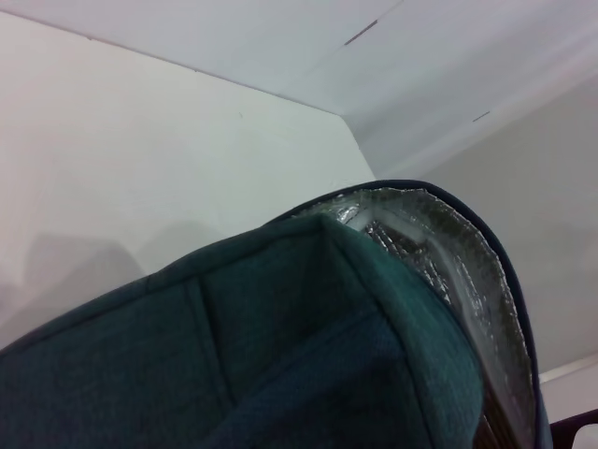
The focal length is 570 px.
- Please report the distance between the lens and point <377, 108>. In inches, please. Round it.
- 35in, roughly.
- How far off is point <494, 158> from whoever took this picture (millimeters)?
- It's about 1475mm away.
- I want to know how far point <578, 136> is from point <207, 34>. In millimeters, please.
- Close to 1177mm.
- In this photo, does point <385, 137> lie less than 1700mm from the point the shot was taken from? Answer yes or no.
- Yes.
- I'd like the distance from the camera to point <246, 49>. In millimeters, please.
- Around 555mm.
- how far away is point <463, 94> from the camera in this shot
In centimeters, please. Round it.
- Its depth is about 101cm.
